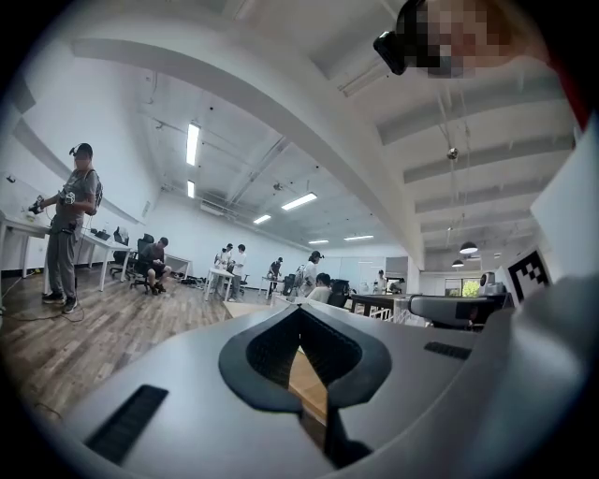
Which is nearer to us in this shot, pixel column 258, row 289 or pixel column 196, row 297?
Pixel column 196, row 297
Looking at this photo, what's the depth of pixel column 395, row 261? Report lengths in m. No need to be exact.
~4.7 m
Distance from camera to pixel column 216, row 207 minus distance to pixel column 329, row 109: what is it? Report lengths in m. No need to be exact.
~4.0 m
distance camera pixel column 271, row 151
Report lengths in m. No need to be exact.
~2.6 m
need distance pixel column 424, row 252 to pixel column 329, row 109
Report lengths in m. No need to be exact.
~7.0 m
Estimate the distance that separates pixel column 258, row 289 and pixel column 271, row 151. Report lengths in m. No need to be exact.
~5.5 m
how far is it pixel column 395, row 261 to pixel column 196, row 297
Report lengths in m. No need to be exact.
~6.5 m
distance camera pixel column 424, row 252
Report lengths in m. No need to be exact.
~5.1 m
